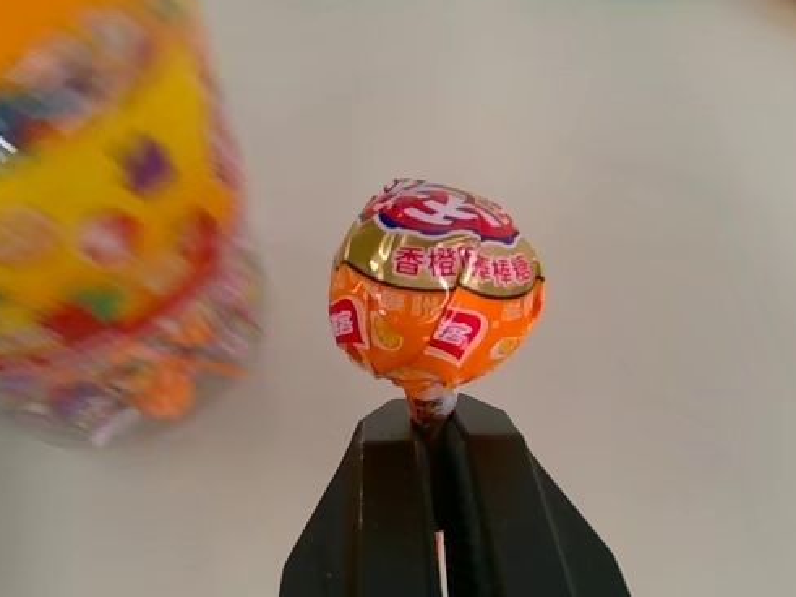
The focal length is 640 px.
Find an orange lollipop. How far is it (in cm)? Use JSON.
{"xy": [436, 286], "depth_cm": 7.9}
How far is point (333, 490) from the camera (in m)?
0.08
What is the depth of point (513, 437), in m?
0.08
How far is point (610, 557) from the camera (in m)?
0.07
